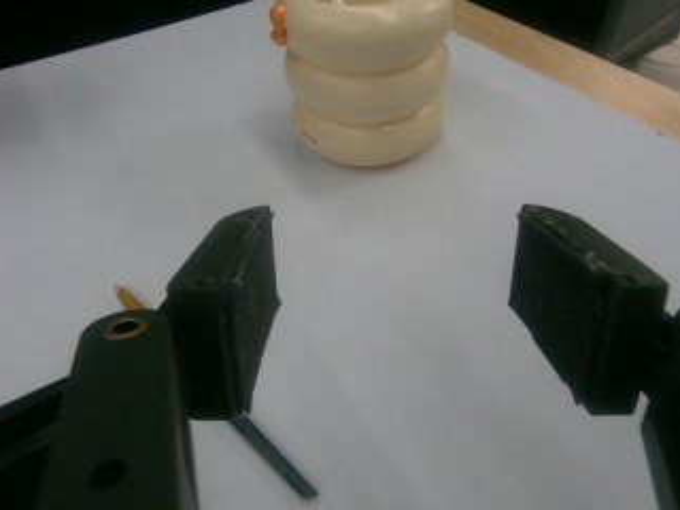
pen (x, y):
column 268, row 455
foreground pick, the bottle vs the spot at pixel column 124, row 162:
not found
